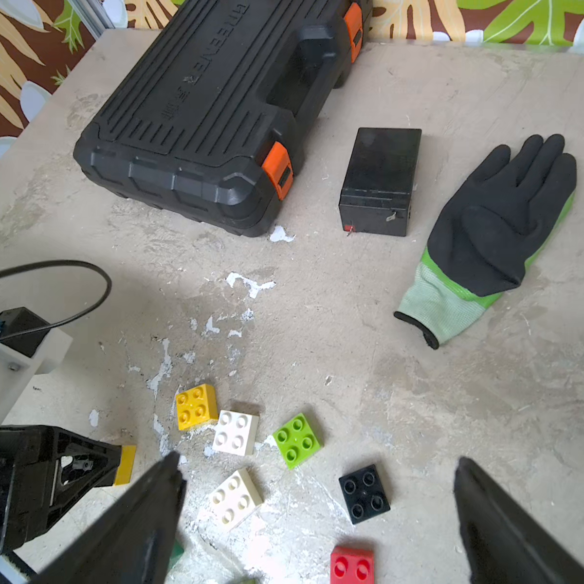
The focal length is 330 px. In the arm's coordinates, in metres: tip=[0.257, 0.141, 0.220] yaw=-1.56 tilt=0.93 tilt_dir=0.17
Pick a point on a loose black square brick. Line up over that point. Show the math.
Loose black square brick: pixel (365, 493)
Spot straight below the gripper: (362, 468)
Error right in the image ≈ 0.002 m
Error up in the image ≈ -0.016 m
Image right, in the arm's axes = (cos(yaw), sin(yaw)) = (cos(-1.56), sin(-1.56)) = (0.011, -1.000)
Image up, in the arm's axes = (-sin(yaw), cos(yaw)) = (1.000, 0.011)
Move = error right * image right + error up * image up = 0.002 * (0.011, -1.000) + (-0.016) * (1.000, 0.011) = (-0.016, -0.002) m
New position = tip + move = (0.257, 0.141) + (-0.016, -0.002) = (0.241, 0.139) m
Length of the move = sqrt((-0.016)^2 + (-0.002)^2) = 0.016 m
Lined up to begin with (within 0.02 m)? 0.016 < 0.02, so yes
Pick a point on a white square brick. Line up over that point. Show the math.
White square brick: pixel (234, 431)
Spot straight below the gripper: (362, 468)
Error right in the image ≈ -0.112 m
Error up in the image ≈ 0.026 m
Image right, in the arm's axes = (cos(yaw), sin(yaw)) = (cos(-1.56), sin(-1.56)) = (0.011, -1.000)
Image up, in the arm's axes = (-sin(yaw), cos(yaw)) = (1.000, 0.011)
Move = error right * image right + error up * image up = -0.112 * (0.011, -1.000) + 0.026 * (1.000, 0.011) = (0.025, 0.112) m
New position = tip + move = (0.257, 0.141) + (0.025, 0.112) = (0.282, 0.253) m
Length of the move = sqrt(0.025^2 + 0.112^2) = 0.115 m
Lined up to begin with (within 0.02 m)? 0.115 >= 0.02, so no
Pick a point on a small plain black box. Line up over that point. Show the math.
Small plain black box: pixel (381, 182)
Spot straight below the gripper: (362, 468)
Error right in the image ≈ 0.038 m
Error up in the image ≈ 0.239 m
Image right, in the arm's axes = (cos(yaw), sin(yaw)) = (cos(-1.56), sin(-1.56)) = (0.011, -1.000)
Image up, in the arm's axes = (-sin(yaw), cos(yaw)) = (1.000, 0.011)
Move = error right * image right + error up * image up = 0.038 * (0.011, -1.000) + 0.239 * (1.000, 0.011) = (0.239, -0.035) m
New position = tip + move = (0.257, 0.141) + (0.239, -0.035) = (0.496, 0.106) m
Length of the move = sqrt(0.239^2 + (-0.035)^2) = 0.242 m
Lined up to begin with (within 0.02 m)? 0.242 >= 0.02, so no
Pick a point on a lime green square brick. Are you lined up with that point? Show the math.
Lime green square brick: pixel (298, 440)
Spot straight below the gripper: (362, 468)
Error right in the image ≈ -0.053 m
Error up in the image ≈ 0.020 m
Image right, in the arm's axes = (cos(yaw), sin(yaw)) = (cos(-1.56), sin(-1.56)) = (0.011, -1.000)
Image up, in the arm's axes = (-sin(yaw), cos(yaw)) = (1.000, 0.011)
Move = error right * image right + error up * image up = -0.053 * (0.011, -1.000) + 0.020 * (1.000, 0.011) = (0.019, 0.053) m
New position = tip + move = (0.257, 0.141) + (0.019, 0.053) = (0.276, 0.194) m
Length of the move = sqrt(0.019^2 + 0.053^2) = 0.056 m
Lined up (within 0.02 m)? 0.056 >= 0.02, so no
